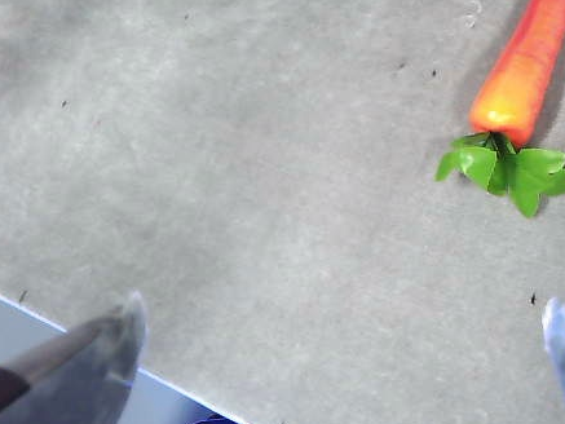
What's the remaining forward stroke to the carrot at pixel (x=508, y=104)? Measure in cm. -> About 21.9 centimetres.
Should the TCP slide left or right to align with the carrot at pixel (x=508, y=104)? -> Right.
